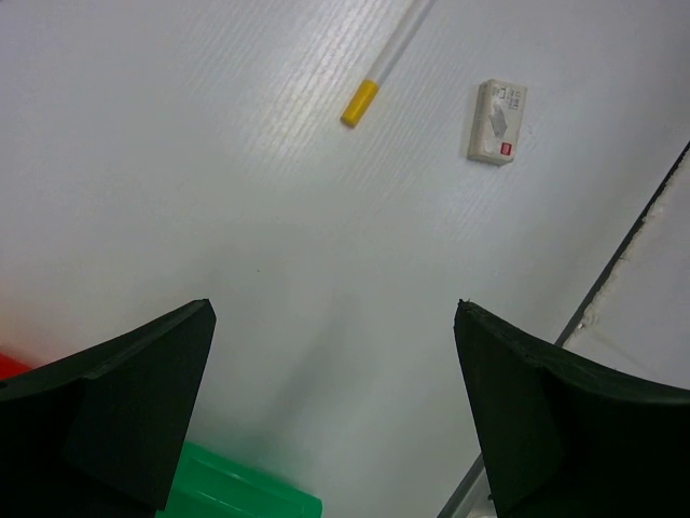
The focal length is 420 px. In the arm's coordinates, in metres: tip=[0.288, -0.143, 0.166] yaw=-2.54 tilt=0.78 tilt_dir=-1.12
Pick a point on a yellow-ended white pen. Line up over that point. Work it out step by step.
Yellow-ended white pen: pixel (368, 91)
Where the gripper would land: (307, 262)
Error right in the image ~ 0.043 m
Error up in the image ~ 0.118 m
Image right, in the arm's axes = (cos(yaw), sin(yaw)) = (cos(-2.54), sin(-2.54)) = (-0.824, -0.566)
Image up, in the arm's axes = (-sin(yaw), cos(yaw)) = (0.566, -0.824)
Move = error right * image right + error up * image up = 0.043 * (-0.824, -0.566) + 0.118 * (0.566, -0.824) = (0.031, -0.122) m
Target = tip + move = (0.288, -0.143) + (0.031, -0.122) = (0.319, -0.265) m
Length of the move = sqrt(0.031**2 + (-0.122)**2) = 0.126 m
Lined up before moving (within 0.02 m)? 0.126 >= 0.02, so no
